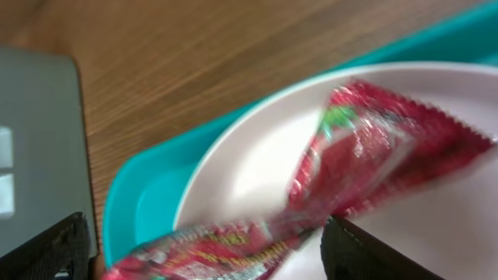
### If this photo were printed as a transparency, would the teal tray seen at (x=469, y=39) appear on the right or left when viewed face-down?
left

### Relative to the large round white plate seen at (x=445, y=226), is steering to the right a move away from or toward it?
toward

